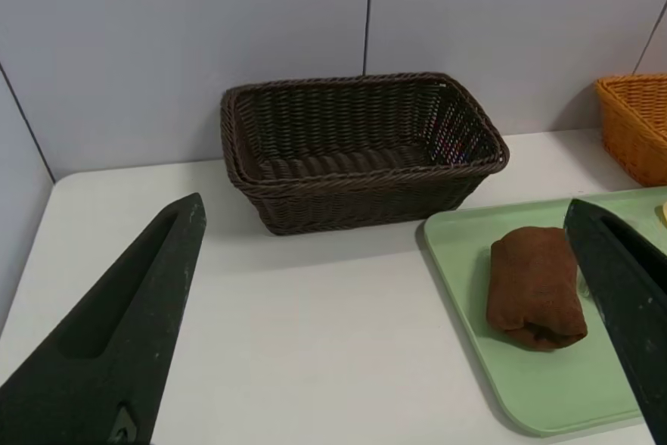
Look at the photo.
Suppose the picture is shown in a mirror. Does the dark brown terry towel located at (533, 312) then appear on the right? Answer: No.
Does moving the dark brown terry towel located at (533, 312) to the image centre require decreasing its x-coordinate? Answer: Yes.
